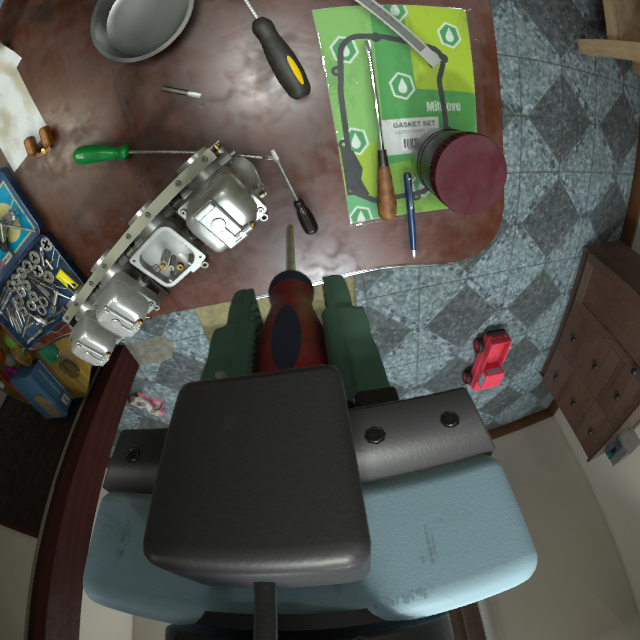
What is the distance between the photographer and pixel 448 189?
1.020ft

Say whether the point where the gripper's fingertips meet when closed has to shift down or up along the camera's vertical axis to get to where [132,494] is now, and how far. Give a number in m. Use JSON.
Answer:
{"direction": "down", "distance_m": 0.048}

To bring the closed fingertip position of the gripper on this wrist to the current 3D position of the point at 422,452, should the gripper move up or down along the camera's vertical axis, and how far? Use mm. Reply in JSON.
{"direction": "down", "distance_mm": 35}

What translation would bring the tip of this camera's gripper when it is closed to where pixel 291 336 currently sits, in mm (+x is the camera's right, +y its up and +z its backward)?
(3, -13, 45)

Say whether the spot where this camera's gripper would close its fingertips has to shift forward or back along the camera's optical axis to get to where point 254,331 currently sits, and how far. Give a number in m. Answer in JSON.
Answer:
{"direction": "back", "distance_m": 0.033}

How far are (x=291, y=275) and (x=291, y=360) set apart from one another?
68 mm

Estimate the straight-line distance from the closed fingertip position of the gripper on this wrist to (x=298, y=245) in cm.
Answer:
29.7

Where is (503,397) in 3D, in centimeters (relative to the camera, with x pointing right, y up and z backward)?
(140.7, -59.4, -211.7)

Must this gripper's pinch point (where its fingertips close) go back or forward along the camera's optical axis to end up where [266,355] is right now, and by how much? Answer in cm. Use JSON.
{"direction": "back", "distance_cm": 4.9}

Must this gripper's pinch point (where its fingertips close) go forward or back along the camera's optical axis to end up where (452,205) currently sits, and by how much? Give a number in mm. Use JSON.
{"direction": "forward", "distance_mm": 166}

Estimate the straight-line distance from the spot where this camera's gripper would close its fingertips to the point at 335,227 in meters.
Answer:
0.296

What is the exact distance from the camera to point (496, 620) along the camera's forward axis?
1236 millimetres

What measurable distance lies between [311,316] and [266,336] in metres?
0.022

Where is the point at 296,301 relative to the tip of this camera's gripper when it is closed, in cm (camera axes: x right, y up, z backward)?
(0.3, 0.1, 1.8)

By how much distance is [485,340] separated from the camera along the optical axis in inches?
62.48

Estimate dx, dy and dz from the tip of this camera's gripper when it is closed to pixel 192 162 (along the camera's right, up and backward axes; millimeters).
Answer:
(-106, 141, -100)

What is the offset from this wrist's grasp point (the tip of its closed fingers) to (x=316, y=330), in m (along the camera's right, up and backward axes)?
(0.012, -0.011, 0.035)

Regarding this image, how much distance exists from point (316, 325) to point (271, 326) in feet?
0.058

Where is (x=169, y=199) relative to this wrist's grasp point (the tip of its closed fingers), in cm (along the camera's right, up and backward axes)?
(-13.6, 11.2, -11.9)

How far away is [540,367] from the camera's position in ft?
6.404
